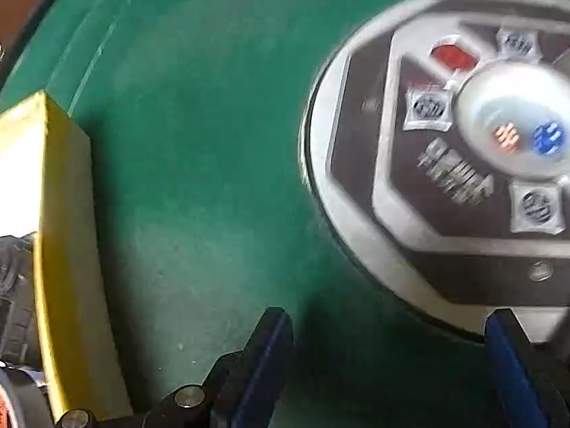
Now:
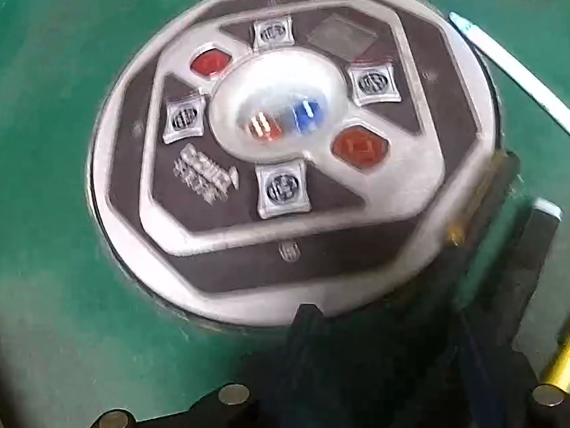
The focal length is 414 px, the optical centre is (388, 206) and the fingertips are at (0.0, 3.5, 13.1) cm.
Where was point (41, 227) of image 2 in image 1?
[229, 183]
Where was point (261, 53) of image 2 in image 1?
[510, 63]
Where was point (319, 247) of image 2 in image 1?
[568, 275]
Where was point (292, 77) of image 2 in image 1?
[536, 95]
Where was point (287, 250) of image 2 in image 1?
[538, 271]
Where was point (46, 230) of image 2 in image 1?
[235, 188]
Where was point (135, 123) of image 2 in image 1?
[366, 99]
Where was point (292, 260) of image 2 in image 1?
[542, 283]
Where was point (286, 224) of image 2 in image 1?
[539, 244]
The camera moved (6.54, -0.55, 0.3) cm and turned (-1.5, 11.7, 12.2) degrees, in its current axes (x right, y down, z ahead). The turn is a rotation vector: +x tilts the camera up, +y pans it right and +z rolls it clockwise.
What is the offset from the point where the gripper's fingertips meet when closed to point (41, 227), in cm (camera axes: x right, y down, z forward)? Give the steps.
In image 1: (229, 183)
Lens distortion: too large to triangulate
Depth: about 14.6 cm
Right of the camera: about -16.6 cm
Down from the camera: about 1.0 cm
From the fingertips = (right, down, depth) - fingertips = (-16.6, 1.0, 14.6) - (0.0, 3.5, 13.1) = (-16.6, -2.5, 1.5) cm
Would closing now pinch that exact spot? no
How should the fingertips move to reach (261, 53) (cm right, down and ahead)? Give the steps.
In image 1: (510, 63)
Lens distortion: too large to triangulate
Depth: about 18.8 cm
Right of the camera: about -6.3 cm
Down from the camera: about -7.6 cm
From the fingertips = (right, down, depth) - fingertips = (-6.3, -7.6, 18.8) - (0.0, 3.5, 13.1) = (-6.3, -11.1, 5.7) cm
Would closing now pinch that exact spot? no
